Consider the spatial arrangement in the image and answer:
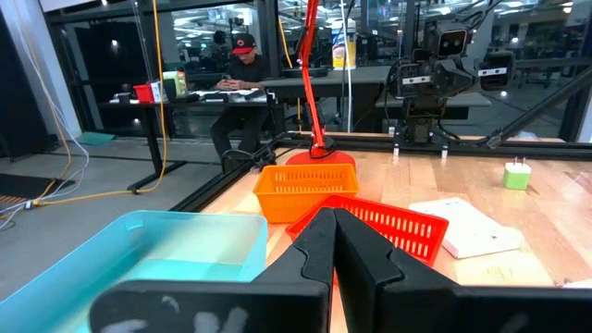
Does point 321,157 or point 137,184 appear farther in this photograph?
point 137,184

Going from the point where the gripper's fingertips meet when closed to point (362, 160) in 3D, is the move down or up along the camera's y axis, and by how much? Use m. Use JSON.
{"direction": "up", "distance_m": 0.041}

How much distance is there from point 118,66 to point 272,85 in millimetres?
3889

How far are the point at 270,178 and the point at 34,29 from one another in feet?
16.93

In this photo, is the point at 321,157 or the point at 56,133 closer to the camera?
the point at 321,157

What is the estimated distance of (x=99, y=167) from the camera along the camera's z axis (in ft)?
11.12

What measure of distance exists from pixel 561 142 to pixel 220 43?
10.785 ft

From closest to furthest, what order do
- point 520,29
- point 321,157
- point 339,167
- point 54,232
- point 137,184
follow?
point 339,167
point 321,157
point 54,232
point 137,184
point 520,29

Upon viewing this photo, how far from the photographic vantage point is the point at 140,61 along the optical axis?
12.905 ft

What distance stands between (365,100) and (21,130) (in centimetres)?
480.1

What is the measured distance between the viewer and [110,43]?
3.96m

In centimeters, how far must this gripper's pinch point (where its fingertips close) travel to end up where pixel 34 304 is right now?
31.7

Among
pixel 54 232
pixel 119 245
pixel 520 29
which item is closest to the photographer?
pixel 119 245

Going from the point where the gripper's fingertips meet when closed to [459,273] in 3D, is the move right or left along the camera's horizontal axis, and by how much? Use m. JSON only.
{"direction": "right", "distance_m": 0.173}

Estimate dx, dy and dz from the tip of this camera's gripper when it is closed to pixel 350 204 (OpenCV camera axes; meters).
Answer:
(0.059, 0.028, 0.292)

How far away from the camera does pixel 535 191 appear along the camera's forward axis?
0.51 metres

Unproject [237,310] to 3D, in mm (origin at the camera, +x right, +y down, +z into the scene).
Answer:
(-7, 17, 35)

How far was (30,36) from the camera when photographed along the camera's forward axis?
386.0 cm

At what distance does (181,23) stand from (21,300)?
3.74 metres

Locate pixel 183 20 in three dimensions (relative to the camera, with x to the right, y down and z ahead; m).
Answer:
(-1.300, -1.683, 3.361)

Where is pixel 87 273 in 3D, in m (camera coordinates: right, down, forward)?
(-0.229, 0.112, 0.321)

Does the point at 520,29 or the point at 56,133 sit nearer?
the point at 520,29

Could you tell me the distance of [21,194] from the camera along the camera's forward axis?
2.79 meters

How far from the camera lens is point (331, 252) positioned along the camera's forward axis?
0.233 feet

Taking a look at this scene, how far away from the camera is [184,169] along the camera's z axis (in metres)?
3.15

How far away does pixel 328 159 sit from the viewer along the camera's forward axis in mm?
636

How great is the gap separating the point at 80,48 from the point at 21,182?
2129 mm
